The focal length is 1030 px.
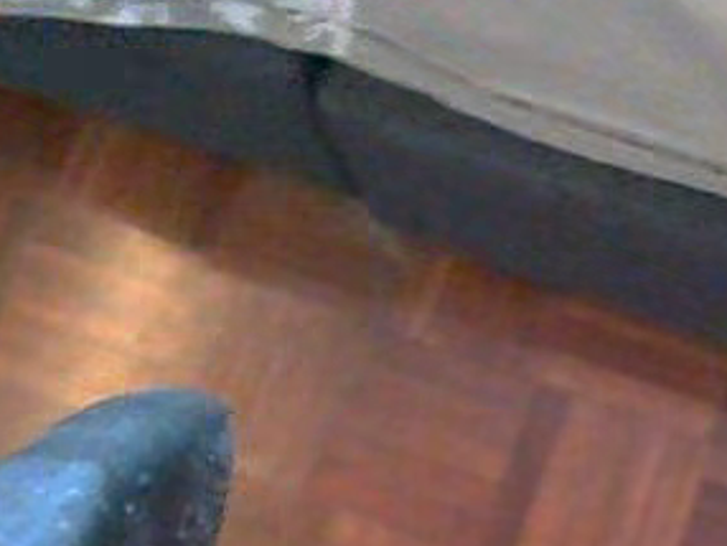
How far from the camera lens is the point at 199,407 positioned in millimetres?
97

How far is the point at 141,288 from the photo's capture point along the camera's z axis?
78.8cm

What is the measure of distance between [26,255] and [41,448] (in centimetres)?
76.5

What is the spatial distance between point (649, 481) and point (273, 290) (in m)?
0.31

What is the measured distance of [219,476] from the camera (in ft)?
0.33

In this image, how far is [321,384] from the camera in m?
0.75

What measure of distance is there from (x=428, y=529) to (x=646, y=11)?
0.43 metres

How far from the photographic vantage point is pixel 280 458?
29.11 inches

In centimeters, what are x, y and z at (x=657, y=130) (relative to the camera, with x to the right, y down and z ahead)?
(14.2, -6.9, 48.1)

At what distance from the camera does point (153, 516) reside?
82 mm

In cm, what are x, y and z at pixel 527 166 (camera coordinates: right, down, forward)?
(9.1, -5.9, 56.0)

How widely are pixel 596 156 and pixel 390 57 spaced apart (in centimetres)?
11.6

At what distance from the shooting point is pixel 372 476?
0.73 m

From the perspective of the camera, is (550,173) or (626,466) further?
(626,466)

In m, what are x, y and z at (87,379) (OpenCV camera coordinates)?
(-0.198, 0.080, 0.776)

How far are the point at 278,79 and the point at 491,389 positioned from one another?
0.27 m

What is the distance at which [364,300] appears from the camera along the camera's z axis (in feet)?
2.48

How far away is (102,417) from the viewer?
86 millimetres

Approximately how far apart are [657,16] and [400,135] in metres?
0.21
